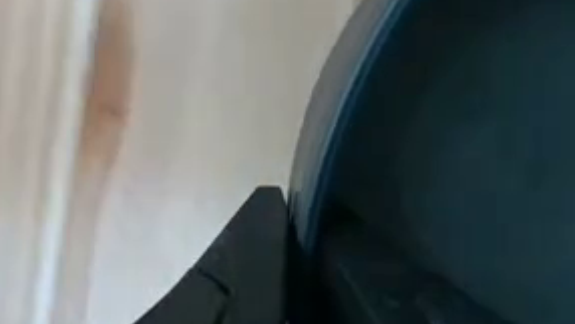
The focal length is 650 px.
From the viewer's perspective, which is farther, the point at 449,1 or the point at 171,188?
the point at 171,188

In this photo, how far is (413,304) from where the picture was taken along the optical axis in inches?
2.74

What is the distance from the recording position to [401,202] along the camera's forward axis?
130 millimetres

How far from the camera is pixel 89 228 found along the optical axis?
23.8cm

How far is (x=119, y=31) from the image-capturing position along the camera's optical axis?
0.23 m

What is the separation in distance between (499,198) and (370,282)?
7.2cm

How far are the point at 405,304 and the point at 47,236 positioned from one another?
0.631 feet

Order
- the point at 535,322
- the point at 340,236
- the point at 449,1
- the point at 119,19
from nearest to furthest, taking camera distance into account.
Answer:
the point at 340,236
the point at 449,1
the point at 535,322
the point at 119,19

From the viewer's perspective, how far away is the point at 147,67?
233mm

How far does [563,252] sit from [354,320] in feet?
0.29

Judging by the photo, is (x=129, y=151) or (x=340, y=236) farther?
(x=129, y=151)

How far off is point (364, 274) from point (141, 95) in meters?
0.17

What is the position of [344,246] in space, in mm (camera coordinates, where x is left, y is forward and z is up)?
(-7, 85, -11)

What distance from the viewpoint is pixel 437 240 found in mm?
135

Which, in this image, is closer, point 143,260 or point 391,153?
point 391,153

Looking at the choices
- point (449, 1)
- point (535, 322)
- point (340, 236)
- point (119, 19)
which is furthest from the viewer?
point (119, 19)

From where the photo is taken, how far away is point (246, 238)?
0.279ft

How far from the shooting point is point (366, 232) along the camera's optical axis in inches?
3.54

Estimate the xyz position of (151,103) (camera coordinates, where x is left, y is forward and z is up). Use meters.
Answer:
(0.050, 0.236, 0.022)

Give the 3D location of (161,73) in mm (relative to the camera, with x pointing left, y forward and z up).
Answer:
(46, 235, 33)

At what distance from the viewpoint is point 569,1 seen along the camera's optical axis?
0.13 metres

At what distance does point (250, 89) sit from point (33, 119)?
0.261 ft
